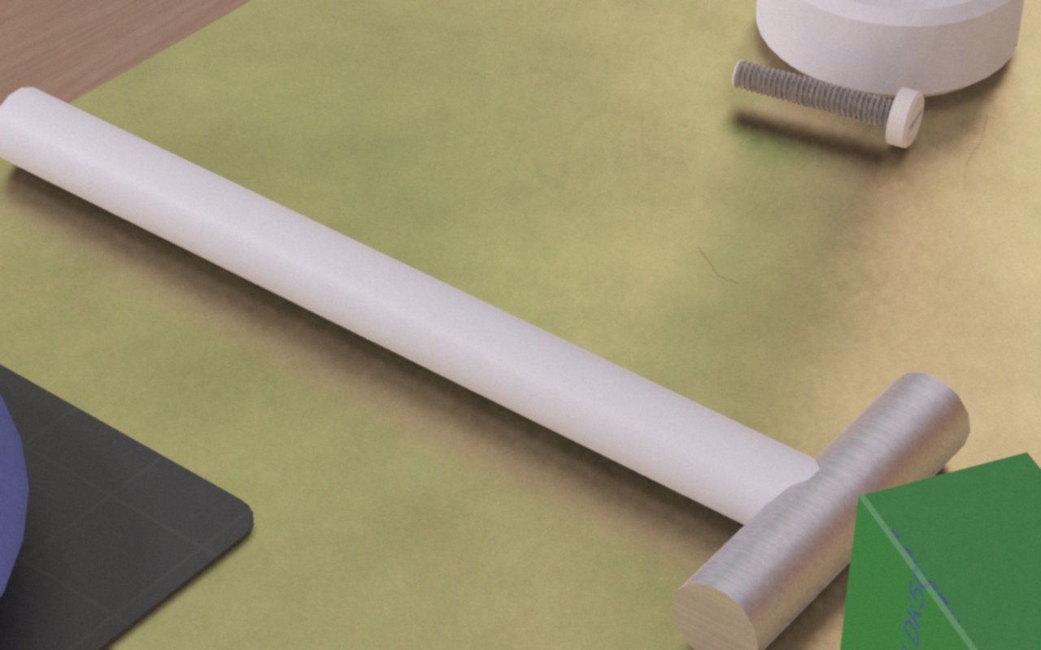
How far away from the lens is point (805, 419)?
87.7 cm

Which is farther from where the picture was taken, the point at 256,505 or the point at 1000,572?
the point at 256,505

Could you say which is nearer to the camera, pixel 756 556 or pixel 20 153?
pixel 756 556

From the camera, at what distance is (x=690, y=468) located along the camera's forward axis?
831 millimetres

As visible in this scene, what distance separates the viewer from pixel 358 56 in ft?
3.353

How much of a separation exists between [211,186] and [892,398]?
0.220 meters

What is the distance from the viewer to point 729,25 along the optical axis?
104.2cm

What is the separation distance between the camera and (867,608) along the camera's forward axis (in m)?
0.594

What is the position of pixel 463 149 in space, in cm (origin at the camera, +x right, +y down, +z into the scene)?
(-1.8, -5.7, 98.0)

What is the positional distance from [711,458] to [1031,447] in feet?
0.338

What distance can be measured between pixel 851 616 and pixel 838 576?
0.734 ft

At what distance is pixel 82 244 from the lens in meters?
0.936

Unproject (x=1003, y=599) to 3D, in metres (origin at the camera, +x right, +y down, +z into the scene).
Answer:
(0.090, 0.051, 0.563)

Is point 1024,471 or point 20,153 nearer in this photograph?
point 1024,471

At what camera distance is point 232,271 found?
0.920 metres

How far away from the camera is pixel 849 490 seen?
81.5cm

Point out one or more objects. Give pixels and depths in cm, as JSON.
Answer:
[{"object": "bolt", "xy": [837, 100], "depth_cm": 98.7}]

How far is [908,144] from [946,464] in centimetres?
15.5
